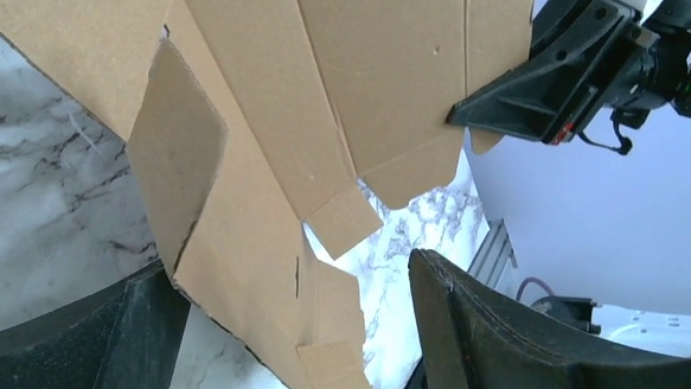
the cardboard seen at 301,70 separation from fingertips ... 0.135 metres
